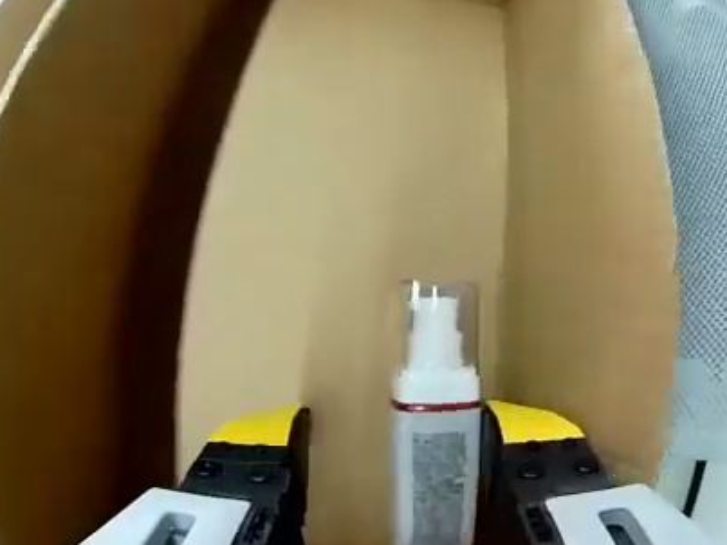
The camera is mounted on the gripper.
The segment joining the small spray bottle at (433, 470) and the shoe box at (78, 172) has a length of 5.1 inches.
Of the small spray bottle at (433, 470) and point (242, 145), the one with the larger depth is point (242, 145).
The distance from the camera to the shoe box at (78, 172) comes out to 3.4 inches.
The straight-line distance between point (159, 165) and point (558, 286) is 6.2 inches.
